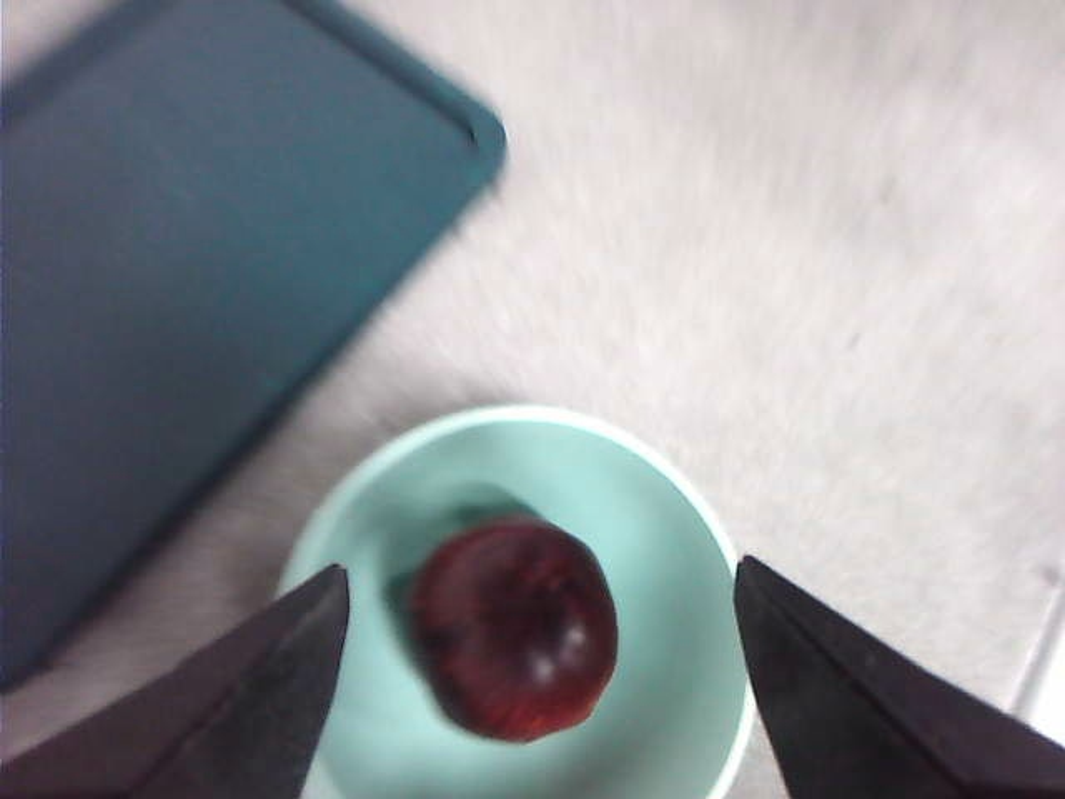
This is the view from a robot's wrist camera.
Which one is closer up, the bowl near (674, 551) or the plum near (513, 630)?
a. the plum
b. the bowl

a.

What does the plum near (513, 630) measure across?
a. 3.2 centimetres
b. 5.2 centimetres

b.

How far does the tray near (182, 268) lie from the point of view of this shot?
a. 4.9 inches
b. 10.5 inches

b.

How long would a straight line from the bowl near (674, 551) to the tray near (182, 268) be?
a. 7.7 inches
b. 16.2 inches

a.

